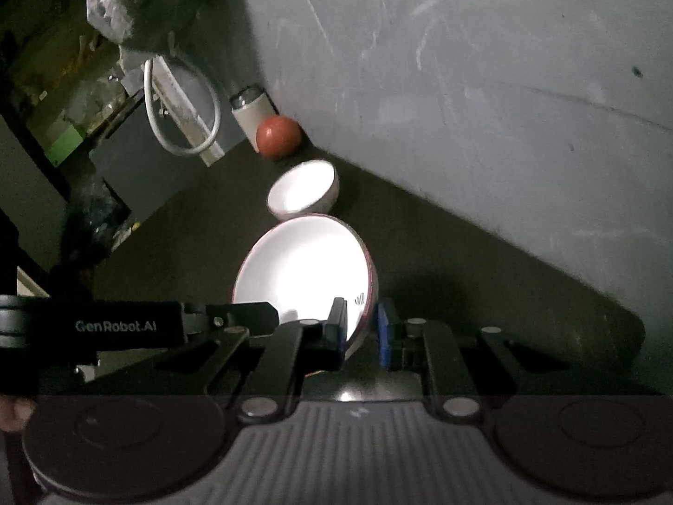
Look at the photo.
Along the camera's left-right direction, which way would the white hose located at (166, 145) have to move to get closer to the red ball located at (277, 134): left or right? right
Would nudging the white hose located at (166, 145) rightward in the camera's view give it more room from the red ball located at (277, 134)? no
